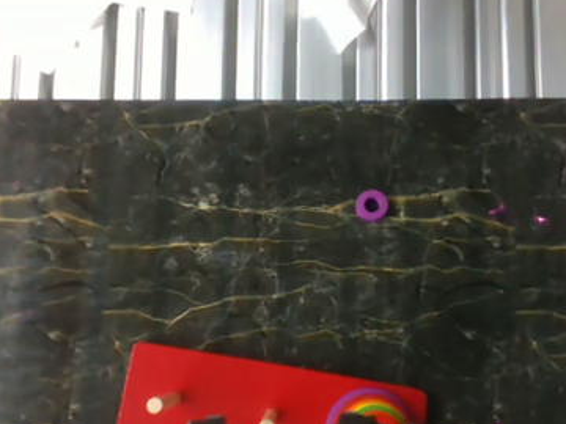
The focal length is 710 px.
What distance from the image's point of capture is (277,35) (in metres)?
0.472

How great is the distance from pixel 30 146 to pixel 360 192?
0.213m

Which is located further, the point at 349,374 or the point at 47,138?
the point at 47,138

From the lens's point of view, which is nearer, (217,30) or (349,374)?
(349,374)

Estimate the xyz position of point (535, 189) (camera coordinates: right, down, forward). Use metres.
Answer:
(0.160, -0.014, 0.449)

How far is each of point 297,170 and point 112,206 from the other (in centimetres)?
12.0

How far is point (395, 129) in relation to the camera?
0.458 meters

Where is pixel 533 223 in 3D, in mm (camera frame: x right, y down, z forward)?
(158, 7, 445)

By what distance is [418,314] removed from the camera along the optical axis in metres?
0.436

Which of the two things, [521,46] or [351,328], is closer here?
[351,328]

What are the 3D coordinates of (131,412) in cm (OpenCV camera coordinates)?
(-8.9, 11.7, 41.4)

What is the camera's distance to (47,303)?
0.439 m

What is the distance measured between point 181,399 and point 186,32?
0.774 ft

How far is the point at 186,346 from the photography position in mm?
433

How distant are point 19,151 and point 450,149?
0.902 ft

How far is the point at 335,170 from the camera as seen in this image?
45.3 centimetres

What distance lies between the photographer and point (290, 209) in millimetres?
449

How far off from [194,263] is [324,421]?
12.5cm

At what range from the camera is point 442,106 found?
460 mm

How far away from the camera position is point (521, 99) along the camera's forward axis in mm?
460

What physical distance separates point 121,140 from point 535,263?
10.73 inches
